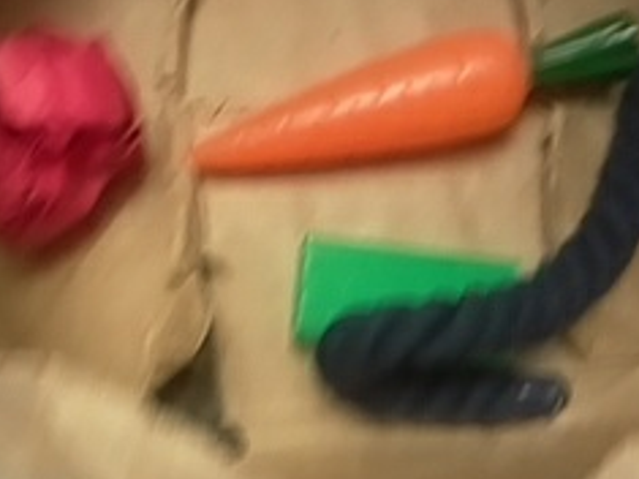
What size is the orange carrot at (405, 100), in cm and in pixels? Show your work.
Physical size ~ 9.7 cm
Endpoints: (194, 149), (528, 72)
Size in the image = sqrt((528 - 194)**2 + (149 - 72)**2) = 343 px
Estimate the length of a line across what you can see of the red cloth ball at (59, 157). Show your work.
Physical size ~ 5.4 cm
Endpoints: (31, 32), (76, 228)
Size in the image = sqrt((76 - 31)**2 + (228 - 32)**2) = 201 px
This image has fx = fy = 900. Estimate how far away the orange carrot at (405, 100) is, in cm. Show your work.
Depth = focal length * physical size / size in the image = 900 * 9.7 / 343 = 25.5 cm
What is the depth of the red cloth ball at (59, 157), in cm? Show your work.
Depth = focal length * physical size / size in the image = 900 * 5.4 / 201 = 24.2 cm
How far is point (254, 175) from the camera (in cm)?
27.1
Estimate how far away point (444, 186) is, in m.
0.270
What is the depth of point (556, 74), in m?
0.254
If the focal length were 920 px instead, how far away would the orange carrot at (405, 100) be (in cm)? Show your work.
Depth = focal length * physical size / size in the image = 920 * 9.7 / 343 = 26.0 cm
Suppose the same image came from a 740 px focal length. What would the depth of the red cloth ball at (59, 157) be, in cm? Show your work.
Depth = focal length * physical size / size in the image = 740 * 5.4 / 201 = 19.9 cm
